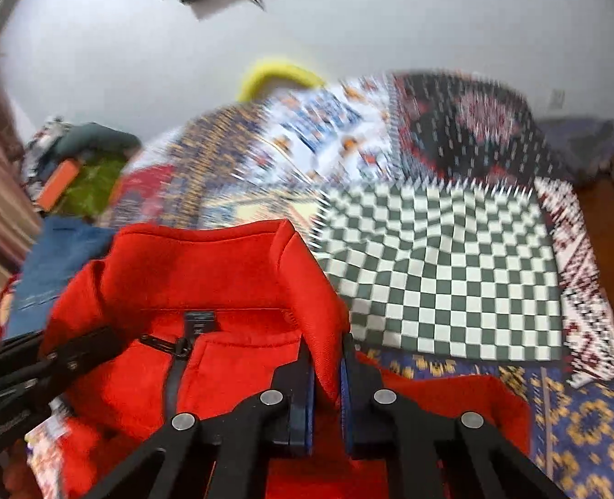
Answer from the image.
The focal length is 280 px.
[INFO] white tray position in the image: Can't see any white tray
[INFO] nearer item, the hoodie at (202, 268) vs pixel (413, 267): The hoodie at (202, 268)
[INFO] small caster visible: No
